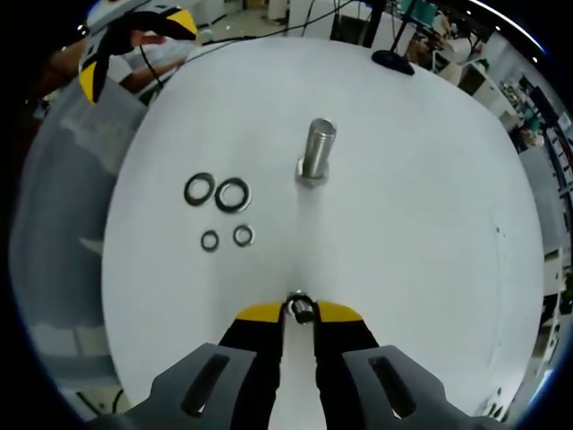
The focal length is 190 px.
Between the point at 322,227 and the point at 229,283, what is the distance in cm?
9.2

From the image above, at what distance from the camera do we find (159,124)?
193 millimetres

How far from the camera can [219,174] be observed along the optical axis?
172 mm

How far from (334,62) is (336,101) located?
13.7 centimetres

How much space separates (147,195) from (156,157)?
5.2 cm

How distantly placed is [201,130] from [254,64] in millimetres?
168

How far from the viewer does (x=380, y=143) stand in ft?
0.640

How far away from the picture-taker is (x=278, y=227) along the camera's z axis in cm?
16.0

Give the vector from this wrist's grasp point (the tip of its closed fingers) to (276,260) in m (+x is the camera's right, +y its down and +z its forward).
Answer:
(-0.018, -0.028, 0.026)

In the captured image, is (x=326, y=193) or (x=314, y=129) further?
(x=326, y=193)

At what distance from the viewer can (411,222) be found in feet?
0.552

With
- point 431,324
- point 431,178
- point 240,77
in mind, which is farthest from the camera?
point 240,77

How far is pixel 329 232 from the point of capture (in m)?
0.161

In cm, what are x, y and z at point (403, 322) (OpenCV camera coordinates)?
(10.4, 9.9, 13.9)

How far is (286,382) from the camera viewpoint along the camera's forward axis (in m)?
0.119

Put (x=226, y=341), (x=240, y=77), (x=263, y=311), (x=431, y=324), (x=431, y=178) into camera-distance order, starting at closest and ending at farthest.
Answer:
(x=226, y=341) → (x=263, y=311) → (x=431, y=324) → (x=431, y=178) → (x=240, y=77)

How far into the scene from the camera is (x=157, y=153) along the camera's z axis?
0.178 metres

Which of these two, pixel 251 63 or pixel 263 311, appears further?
pixel 251 63

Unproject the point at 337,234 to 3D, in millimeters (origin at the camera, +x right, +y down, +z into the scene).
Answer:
(37, 13, 161)

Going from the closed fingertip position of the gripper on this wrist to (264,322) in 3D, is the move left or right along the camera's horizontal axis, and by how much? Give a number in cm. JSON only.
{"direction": "left", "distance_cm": 1.7}

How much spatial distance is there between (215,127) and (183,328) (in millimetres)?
214

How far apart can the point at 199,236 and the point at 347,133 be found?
190 mm

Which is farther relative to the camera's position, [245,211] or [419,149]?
[419,149]

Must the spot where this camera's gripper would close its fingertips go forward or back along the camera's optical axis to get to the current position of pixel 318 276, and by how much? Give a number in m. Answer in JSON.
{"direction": "forward", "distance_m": 0.024}

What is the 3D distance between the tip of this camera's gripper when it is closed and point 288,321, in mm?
25

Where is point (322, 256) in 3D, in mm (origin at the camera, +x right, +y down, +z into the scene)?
(24, 31, 154)

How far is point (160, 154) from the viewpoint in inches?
7.00
